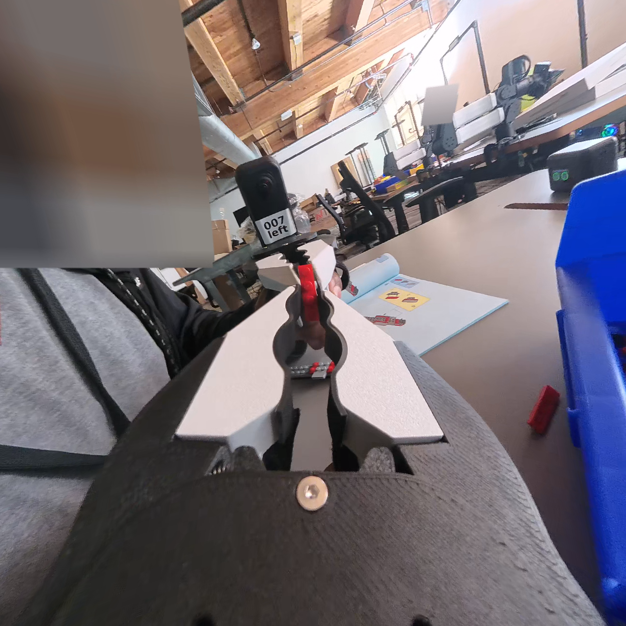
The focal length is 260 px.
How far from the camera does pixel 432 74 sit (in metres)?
4.763

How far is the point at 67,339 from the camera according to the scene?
0.657 ft

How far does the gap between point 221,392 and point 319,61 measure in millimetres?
6313

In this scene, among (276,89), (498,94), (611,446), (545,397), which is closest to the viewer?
(611,446)

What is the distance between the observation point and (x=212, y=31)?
3355mm

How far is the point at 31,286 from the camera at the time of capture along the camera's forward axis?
198 mm

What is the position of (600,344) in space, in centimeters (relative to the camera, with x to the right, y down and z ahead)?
(13.7, 1.5, 12.5)

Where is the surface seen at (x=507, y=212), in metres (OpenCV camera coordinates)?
(0.345, -0.178, 0.465)

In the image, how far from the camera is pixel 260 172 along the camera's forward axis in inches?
9.98

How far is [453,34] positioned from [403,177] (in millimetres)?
4031

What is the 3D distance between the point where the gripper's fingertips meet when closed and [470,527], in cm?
12.2

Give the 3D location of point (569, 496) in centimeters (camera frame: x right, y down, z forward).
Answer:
(12.1, 8.7, 12.4)

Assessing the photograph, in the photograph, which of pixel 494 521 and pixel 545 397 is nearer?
pixel 494 521

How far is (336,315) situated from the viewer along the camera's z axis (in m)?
0.110

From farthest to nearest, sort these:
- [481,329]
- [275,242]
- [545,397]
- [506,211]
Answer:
[506,211]
[275,242]
[481,329]
[545,397]

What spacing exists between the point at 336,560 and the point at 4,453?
205 mm

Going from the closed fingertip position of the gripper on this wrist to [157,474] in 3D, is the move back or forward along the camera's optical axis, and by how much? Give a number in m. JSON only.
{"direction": "back", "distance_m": 0.097}

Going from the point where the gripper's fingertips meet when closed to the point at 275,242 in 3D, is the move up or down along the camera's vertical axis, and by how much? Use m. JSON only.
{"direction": "up", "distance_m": 0.066}

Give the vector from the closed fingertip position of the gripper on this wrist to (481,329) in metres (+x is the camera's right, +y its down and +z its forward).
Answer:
(0.159, 0.030, 0.092)

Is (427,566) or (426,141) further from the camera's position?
(426,141)

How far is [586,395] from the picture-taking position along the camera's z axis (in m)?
0.109

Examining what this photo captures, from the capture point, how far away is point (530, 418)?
15.4cm

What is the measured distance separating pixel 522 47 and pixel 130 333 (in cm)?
553.5

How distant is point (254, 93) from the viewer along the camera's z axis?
477.4 cm

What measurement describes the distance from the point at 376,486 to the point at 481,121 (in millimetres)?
1428

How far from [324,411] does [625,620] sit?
0.194 meters

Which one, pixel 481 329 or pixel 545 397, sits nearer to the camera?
pixel 545 397
